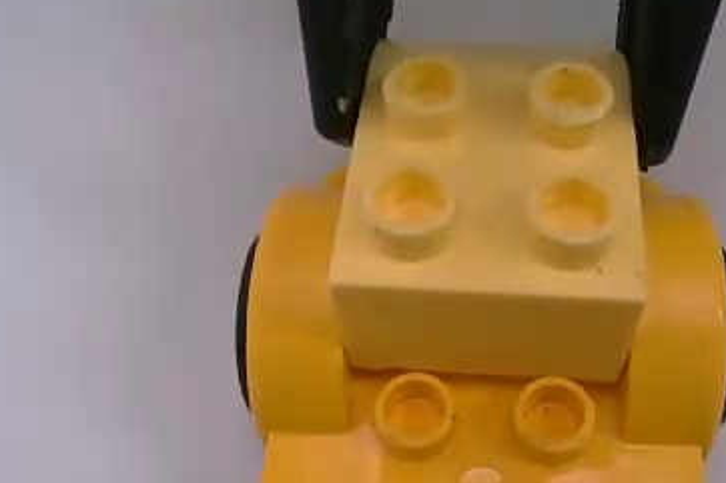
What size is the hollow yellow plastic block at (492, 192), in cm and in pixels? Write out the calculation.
True size ≈ 3.8 cm
Opposite edges: (482, 373), (501, 48)
Apparent size = √((501 − 482)² + (373 − 48)²) = 326 px
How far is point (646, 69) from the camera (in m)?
0.088
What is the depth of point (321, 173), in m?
0.140
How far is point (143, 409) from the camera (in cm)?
11.7
